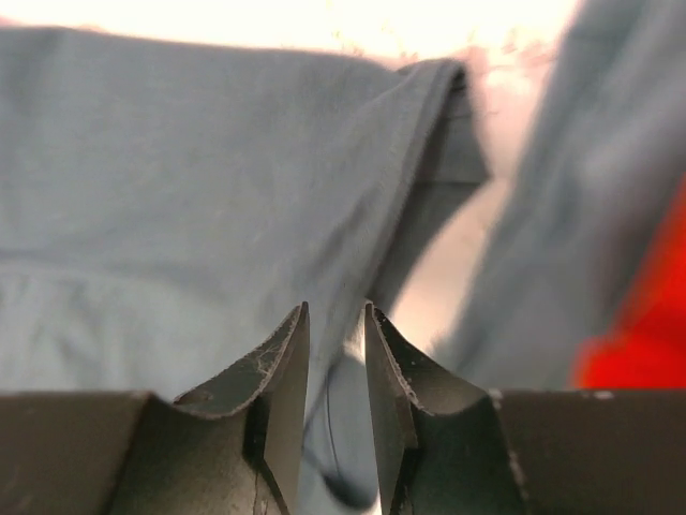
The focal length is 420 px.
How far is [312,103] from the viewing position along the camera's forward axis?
0.161m

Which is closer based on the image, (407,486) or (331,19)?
(407,486)

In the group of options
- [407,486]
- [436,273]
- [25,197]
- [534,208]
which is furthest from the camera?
[25,197]

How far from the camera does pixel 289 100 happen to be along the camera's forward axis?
0.531ft

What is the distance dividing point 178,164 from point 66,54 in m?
0.064

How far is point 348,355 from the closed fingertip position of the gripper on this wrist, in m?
0.044

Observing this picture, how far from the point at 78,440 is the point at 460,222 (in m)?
0.149

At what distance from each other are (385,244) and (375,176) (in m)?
0.027

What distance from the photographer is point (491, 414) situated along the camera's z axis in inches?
1.36

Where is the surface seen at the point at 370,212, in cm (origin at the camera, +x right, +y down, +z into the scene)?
(1.1, -1.8, 16.4)

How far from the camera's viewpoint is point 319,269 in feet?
0.576

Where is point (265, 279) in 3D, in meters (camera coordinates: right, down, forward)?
(-0.033, 0.009, 0.183)

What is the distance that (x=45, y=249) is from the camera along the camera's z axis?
201mm

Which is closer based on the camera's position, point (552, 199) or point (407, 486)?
point (407, 486)

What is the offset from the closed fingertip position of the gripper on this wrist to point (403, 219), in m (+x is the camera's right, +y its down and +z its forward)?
(0.027, -0.036, 0.017)

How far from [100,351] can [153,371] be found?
32 millimetres

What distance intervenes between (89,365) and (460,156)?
0.209 metres

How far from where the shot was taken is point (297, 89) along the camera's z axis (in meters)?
0.160

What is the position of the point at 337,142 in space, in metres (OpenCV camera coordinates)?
(-0.002, -0.045, 0.163)

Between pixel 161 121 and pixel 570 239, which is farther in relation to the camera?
pixel 161 121

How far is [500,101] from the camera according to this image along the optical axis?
14.8cm

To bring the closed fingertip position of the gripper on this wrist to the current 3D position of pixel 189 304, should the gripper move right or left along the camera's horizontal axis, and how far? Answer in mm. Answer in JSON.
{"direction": "left", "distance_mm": 69}

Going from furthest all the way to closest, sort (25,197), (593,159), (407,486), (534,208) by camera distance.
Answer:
(25,197) → (534,208) → (593,159) → (407,486)

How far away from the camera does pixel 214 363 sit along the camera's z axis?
0.200m

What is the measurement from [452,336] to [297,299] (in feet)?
0.220

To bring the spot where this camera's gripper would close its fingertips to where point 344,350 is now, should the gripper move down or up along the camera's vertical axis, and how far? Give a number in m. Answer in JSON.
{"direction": "down", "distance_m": 0.020}

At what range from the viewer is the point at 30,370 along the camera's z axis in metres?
0.226
